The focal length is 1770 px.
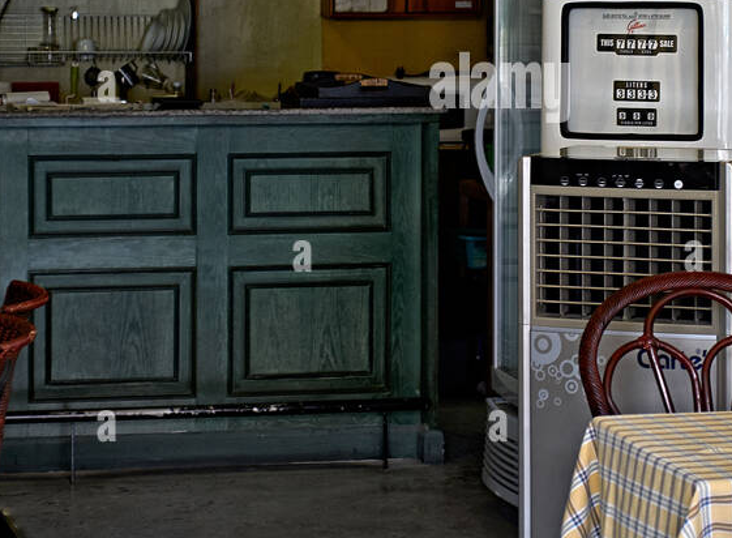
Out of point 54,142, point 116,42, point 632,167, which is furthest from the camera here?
point 116,42

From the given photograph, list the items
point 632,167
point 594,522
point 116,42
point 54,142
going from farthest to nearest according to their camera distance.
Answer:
point 116,42, point 54,142, point 632,167, point 594,522

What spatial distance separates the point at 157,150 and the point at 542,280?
2186 mm

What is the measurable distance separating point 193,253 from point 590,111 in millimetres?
2251

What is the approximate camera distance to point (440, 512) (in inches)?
222

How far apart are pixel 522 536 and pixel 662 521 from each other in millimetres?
1593

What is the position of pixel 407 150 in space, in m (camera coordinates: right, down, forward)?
(0.15, -0.41, 6.22)

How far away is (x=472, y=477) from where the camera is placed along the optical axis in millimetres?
6095

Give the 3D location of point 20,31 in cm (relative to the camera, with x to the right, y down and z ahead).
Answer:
(-189, -130, 981)

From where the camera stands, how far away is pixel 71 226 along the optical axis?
20.1 feet

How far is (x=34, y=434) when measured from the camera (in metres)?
6.17

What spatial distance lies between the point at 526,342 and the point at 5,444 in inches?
95.6

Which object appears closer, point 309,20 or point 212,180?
point 212,180

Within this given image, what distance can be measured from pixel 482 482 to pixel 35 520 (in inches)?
57.2

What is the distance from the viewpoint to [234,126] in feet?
20.1

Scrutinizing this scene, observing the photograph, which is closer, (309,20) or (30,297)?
(30,297)

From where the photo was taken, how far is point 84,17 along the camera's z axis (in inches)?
387

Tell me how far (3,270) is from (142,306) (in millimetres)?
481

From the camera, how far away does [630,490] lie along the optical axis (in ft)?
9.46

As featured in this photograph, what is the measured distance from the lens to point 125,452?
6.23 metres

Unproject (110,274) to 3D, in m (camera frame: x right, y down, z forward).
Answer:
(-0.87, 0.02, 6.16)

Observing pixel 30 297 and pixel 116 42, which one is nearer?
pixel 30 297

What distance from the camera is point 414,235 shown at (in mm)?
6269
